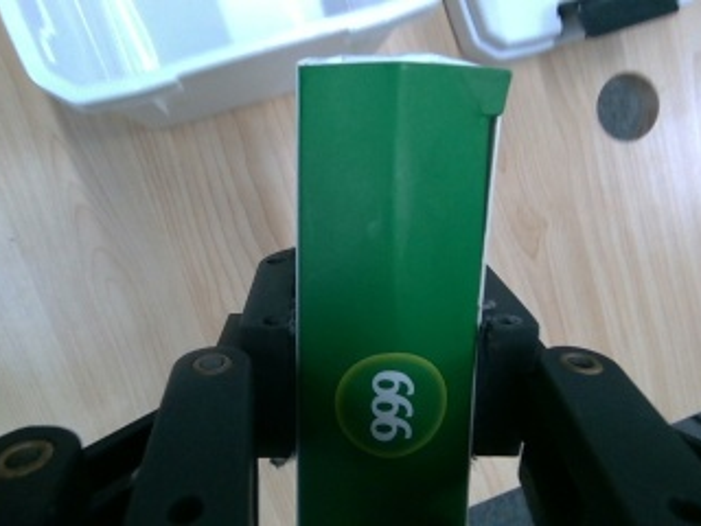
### Find any box and give the pixel.
x=388, y=272

### Depth to point x=279, y=174, please.
Depth: 32 centimeters.

### does the camera sit more than 3 centimeters from point x=412, y=496
yes

